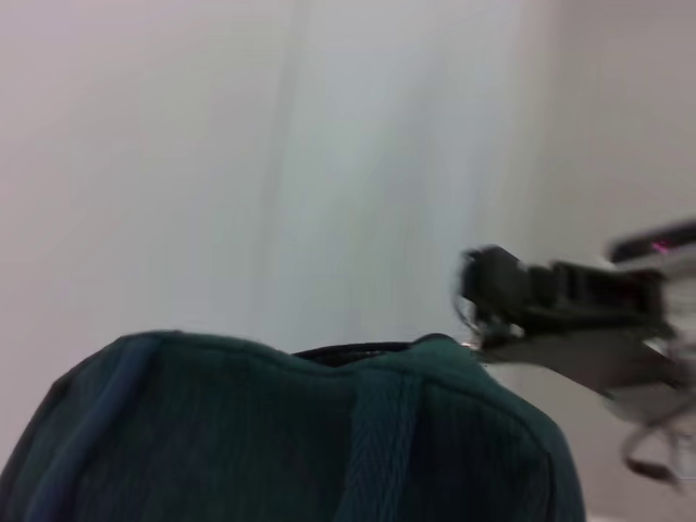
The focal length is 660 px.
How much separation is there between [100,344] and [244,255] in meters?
0.19

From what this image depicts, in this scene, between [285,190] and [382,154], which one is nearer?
[285,190]

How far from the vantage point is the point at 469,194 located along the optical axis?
1.31 metres

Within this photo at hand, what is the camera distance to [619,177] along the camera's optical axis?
159.9 centimetres

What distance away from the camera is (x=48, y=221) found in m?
0.48

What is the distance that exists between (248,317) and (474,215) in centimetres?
76.5

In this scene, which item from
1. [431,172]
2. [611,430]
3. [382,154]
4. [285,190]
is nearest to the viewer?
[285,190]

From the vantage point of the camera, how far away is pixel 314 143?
0.79m

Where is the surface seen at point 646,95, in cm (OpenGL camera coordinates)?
(72.5, 40.2, -158.7)

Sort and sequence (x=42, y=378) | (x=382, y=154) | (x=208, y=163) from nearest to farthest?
1. (x=42, y=378)
2. (x=208, y=163)
3. (x=382, y=154)

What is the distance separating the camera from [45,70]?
18.35 inches

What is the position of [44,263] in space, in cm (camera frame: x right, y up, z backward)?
(-21.2, 0.0, -47.8)

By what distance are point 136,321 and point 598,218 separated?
4.356ft

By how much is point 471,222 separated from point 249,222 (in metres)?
0.74

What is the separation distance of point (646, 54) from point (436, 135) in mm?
784

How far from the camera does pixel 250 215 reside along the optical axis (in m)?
0.69

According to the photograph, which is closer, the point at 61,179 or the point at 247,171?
the point at 61,179

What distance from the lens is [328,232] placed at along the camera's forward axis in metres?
0.83

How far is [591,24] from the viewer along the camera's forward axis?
1.65 m

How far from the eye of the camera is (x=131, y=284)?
552 mm

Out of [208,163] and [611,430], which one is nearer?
[208,163]

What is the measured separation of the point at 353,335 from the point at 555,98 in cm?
104.8

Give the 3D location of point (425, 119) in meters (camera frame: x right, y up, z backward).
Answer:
(0.138, 0.237, -1.079)
